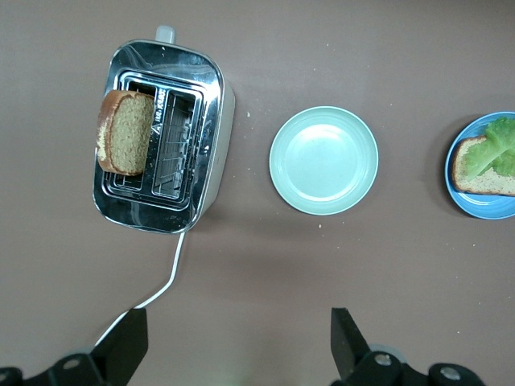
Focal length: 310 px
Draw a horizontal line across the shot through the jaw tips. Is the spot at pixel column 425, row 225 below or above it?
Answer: Above
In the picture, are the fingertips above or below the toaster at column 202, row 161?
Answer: Below
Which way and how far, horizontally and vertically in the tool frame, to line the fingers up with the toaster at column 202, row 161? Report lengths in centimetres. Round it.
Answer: Left 7 centimetres, up 9 centimetres
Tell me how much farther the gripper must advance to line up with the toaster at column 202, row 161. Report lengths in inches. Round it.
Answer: 10 inches
